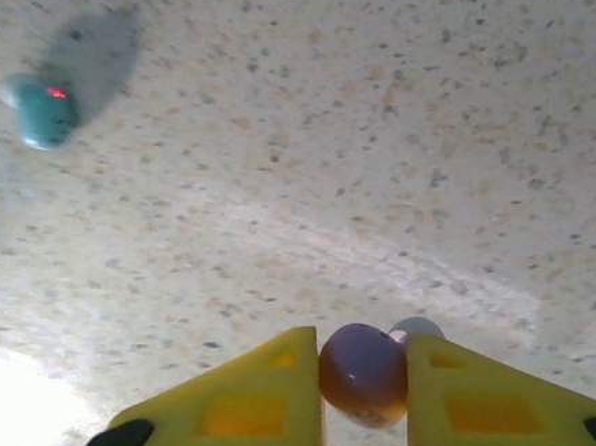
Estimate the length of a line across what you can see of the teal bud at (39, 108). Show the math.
True size ≈ 1.8 cm
Edge pixels: (17, 120), (71, 91)
Apparent size = √((71 − 17)² + (120 − 91)²) = 61 px
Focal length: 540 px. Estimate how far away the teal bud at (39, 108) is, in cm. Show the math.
Distance from the camera = focal length × true size / apparent size = 540 × 1.8 / 61 = 15.9 cm
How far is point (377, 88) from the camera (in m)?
0.145
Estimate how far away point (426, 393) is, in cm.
6.9
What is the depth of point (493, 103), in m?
0.138
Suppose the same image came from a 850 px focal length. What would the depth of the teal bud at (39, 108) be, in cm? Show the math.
Distance from the camera = focal length × true size / apparent size = 850 × 1.8 / 61 = 25.1 cm
